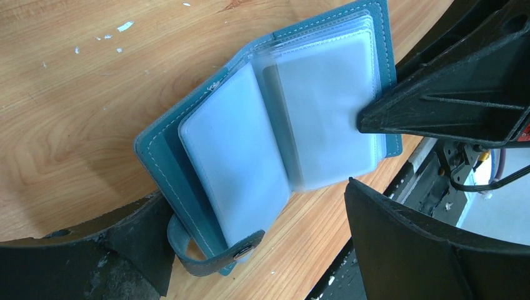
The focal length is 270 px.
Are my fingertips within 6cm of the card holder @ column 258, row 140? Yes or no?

Yes.

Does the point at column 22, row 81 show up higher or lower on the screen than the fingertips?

Higher.

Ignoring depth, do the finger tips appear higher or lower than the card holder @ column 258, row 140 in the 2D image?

Lower.

